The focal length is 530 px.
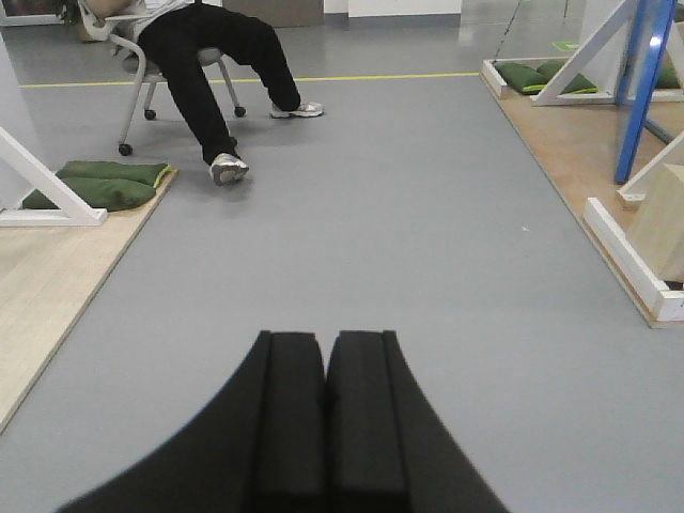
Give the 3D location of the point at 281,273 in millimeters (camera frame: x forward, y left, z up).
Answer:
(1618, 146, -127)

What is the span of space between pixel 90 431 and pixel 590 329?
3.967ft

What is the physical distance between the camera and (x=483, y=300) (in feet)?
4.81

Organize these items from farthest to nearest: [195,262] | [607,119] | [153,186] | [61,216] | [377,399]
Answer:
[607,119], [153,186], [61,216], [195,262], [377,399]

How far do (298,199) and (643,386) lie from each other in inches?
49.81

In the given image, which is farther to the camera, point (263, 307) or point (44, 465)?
point (263, 307)

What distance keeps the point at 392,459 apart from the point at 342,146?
2.40 m

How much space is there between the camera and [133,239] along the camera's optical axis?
5.984ft

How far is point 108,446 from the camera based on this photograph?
1.11 m

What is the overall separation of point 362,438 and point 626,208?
1.99m

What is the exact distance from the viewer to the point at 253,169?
2.29 metres

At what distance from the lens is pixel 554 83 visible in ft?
8.77

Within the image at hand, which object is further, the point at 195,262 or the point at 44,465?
the point at 195,262

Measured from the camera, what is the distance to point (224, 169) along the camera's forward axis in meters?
2.03

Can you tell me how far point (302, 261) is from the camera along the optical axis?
1671 millimetres

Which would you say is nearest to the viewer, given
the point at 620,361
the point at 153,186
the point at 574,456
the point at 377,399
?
the point at 377,399

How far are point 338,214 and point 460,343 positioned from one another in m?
0.74

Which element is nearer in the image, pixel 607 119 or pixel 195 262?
pixel 195 262

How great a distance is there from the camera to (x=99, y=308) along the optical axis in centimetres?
151.3

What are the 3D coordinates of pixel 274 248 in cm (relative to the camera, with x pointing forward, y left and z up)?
(174.1, 18.2, -5.6)

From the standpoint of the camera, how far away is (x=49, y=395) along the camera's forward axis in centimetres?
124.3

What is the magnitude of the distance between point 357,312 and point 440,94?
6.356 feet

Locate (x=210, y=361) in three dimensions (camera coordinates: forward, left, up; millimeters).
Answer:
(1308, 294, -322)
